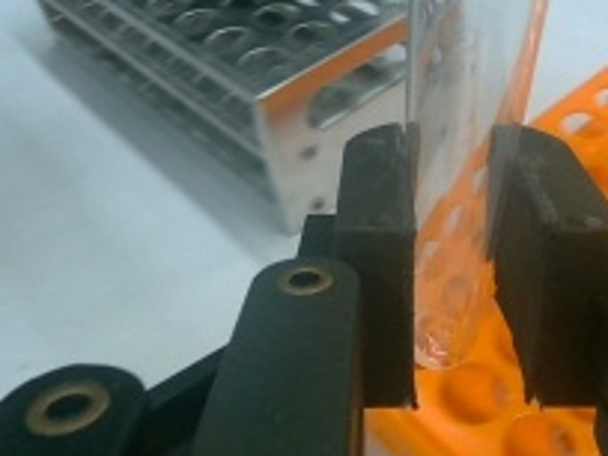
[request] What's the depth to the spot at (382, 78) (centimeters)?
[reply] 27.2
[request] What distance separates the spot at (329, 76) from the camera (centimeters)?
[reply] 24.8
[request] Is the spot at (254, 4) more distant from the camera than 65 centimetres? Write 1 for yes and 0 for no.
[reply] 0
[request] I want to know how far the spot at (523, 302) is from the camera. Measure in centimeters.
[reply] 8.1
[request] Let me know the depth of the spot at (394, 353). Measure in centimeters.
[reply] 7.9
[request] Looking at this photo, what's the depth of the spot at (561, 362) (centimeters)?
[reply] 7.7
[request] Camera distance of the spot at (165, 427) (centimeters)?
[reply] 6.8
